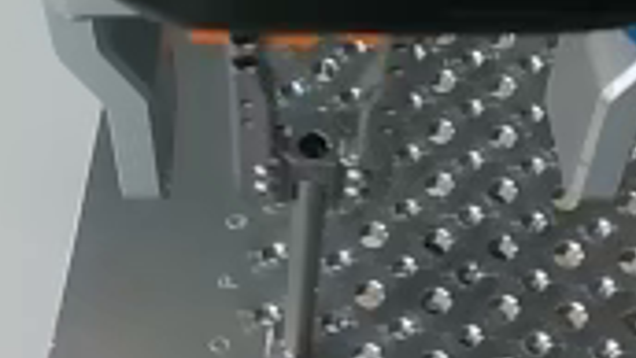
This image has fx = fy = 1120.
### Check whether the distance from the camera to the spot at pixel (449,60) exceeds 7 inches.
Yes.

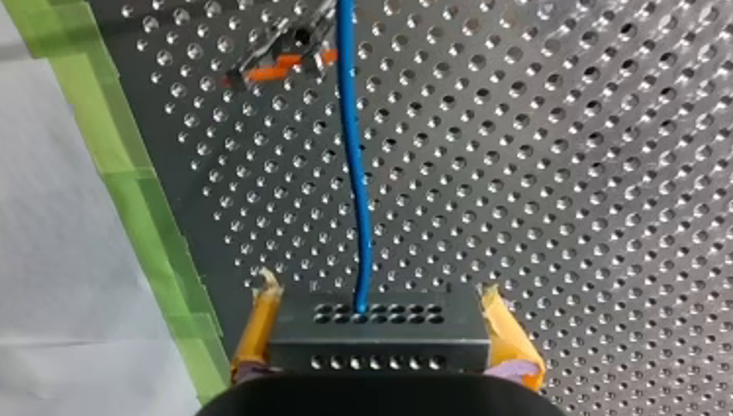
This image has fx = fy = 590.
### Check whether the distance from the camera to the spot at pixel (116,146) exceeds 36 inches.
No.

